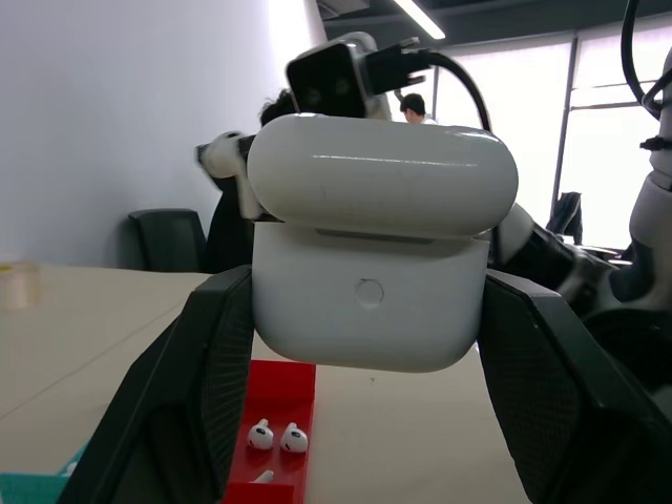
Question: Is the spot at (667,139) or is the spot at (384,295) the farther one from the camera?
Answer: The spot at (667,139) is the more distant one.

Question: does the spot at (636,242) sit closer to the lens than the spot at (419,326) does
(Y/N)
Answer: N.

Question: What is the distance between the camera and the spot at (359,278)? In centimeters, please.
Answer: The depth is 8.7 centimetres.

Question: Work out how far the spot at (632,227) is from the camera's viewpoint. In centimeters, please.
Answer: The spot at (632,227) sits about 29.0 centimetres away.

